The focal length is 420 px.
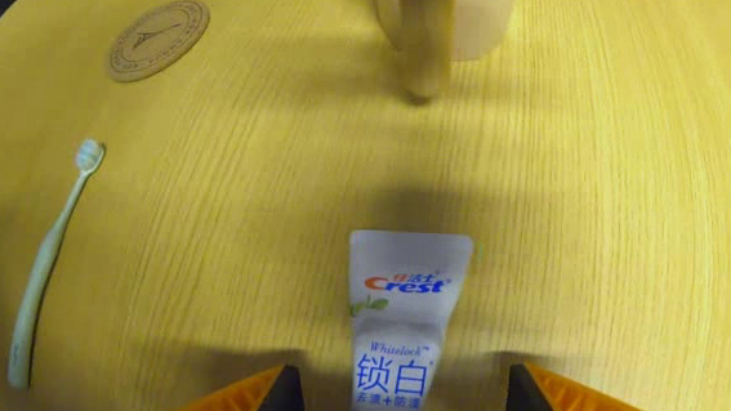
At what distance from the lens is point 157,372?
16.9cm

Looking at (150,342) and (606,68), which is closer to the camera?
(150,342)

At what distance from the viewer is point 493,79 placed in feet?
0.68

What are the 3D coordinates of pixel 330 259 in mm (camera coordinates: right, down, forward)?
(-15, 27, 181)

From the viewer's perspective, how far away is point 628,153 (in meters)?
0.18

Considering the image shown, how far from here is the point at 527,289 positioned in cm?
16.2

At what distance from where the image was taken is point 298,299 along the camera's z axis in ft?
0.57

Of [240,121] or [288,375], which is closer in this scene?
[288,375]

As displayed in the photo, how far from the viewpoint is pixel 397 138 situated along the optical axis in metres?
0.20

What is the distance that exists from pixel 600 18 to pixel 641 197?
14.7 cm

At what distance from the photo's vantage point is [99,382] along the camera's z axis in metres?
0.17

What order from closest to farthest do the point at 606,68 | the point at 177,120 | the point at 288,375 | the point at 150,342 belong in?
the point at 288,375
the point at 150,342
the point at 606,68
the point at 177,120

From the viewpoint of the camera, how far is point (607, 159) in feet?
0.59

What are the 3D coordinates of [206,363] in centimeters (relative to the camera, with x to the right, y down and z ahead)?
(-7.4, 8.2, 16.8)

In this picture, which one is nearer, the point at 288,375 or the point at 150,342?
the point at 288,375

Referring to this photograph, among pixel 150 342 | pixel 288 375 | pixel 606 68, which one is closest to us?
pixel 288 375

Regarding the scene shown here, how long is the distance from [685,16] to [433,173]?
0.830ft

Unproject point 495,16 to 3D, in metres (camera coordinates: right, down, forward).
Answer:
(0.068, -0.114, 0.192)

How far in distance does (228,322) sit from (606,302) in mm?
167

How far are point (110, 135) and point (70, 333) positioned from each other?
0.464 ft

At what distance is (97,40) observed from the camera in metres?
0.28

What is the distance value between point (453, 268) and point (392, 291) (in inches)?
1.06

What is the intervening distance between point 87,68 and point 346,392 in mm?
327
